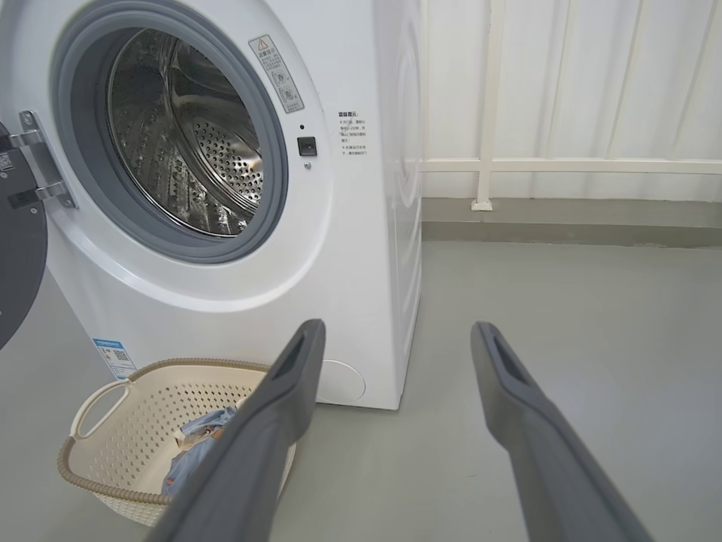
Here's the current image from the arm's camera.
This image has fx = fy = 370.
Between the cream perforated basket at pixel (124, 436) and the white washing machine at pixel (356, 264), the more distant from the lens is the cream perforated basket.
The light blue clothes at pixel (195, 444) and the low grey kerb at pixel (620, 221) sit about 117.7 centimeters from each other.
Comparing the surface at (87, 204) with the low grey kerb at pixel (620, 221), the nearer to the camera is the surface at (87, 204).
